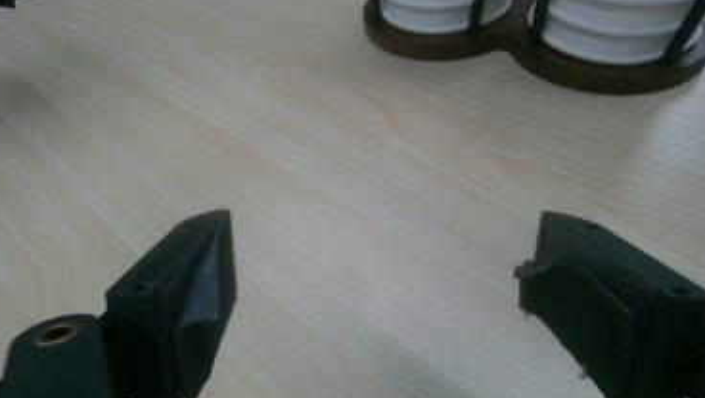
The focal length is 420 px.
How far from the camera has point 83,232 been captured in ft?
0.666

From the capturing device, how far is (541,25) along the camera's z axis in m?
0.230

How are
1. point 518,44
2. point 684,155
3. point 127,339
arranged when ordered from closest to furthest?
point 127,339
point 684,155
point 518,44

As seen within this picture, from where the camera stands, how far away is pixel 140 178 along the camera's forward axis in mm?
224

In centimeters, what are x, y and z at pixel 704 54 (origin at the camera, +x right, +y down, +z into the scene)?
(18.0, -7.4, 21.7)

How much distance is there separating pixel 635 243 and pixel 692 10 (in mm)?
117

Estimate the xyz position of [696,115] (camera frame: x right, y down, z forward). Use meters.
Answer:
(0.168, -0.041, 0.206)

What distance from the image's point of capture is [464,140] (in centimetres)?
21.4

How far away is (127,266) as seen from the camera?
18.5cm

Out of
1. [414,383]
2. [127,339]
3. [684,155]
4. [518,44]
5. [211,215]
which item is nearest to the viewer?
[127,339]

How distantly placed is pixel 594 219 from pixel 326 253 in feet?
0.369

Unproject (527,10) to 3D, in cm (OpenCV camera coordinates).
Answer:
(11.1, -11.9, 26.6)

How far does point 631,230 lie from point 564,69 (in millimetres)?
100

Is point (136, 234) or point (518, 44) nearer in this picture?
point (136, 234)

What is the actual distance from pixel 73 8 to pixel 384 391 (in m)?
0.453

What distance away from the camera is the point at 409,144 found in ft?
0.713

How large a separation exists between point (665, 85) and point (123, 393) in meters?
0.265

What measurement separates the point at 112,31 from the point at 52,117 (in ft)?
0.383

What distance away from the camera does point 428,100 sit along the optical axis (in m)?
0.239

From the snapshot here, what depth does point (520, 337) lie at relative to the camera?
0.146m

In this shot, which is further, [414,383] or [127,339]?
[414,383]

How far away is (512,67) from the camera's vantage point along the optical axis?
250 millimetres

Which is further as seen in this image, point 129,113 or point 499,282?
point 129,113
